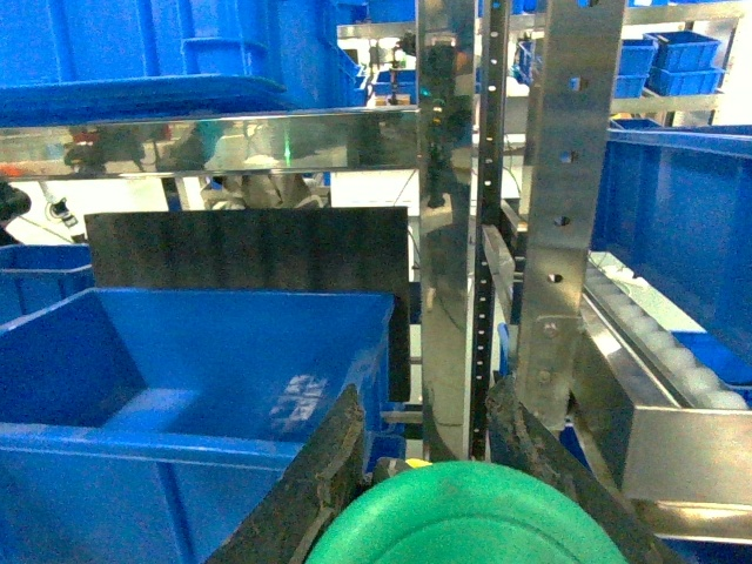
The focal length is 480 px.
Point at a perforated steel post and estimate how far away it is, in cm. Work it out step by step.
Position in the image: (564, 212)
Edge pixels: (529, 209), (593, 218)
Apparent size = √((593 - 529)² + (218 - 209)²) = 65 px
Real size ≈ 4.8 cm
Distance from the camera = focal length · real size / apparent size = 480 · 4.8 / 65 = 35.4 cm
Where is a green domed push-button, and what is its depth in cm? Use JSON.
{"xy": [470, 516], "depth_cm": 6.4}
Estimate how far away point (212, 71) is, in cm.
29.4
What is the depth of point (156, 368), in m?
0.72
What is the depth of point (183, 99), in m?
0.32
